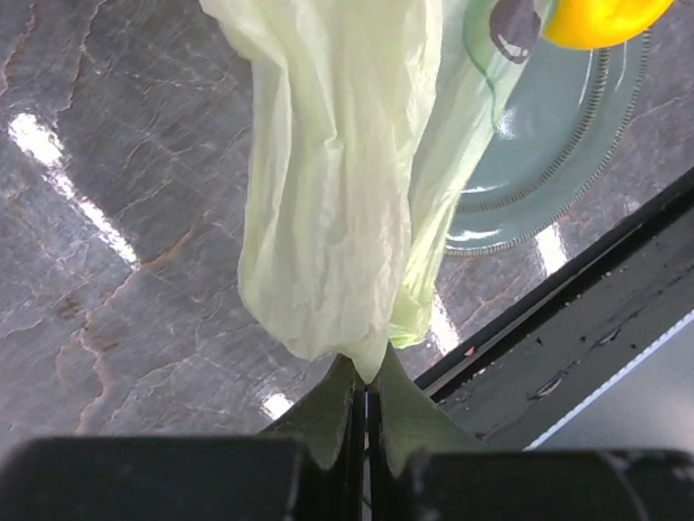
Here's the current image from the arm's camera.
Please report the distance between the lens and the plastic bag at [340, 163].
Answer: Approx. 5in.
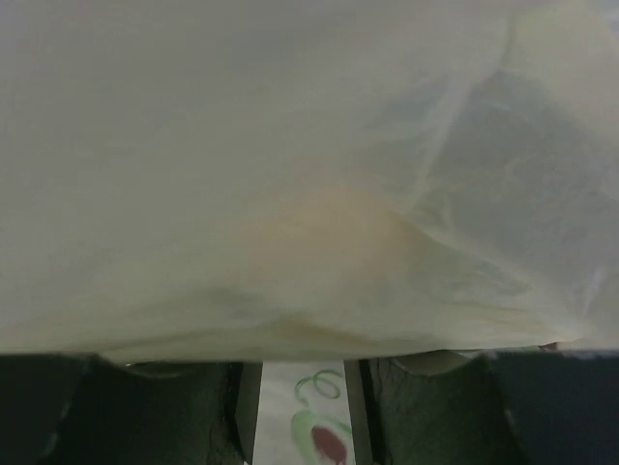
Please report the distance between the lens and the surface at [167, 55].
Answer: Approx. 8in.
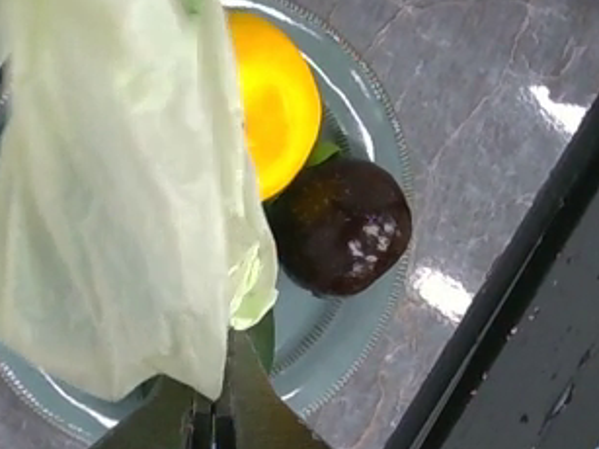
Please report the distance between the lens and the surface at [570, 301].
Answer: Approx. 19in.
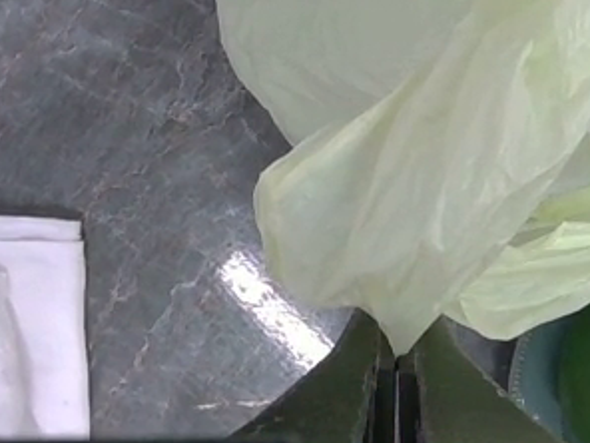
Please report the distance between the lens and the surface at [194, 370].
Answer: Approx. 14in.
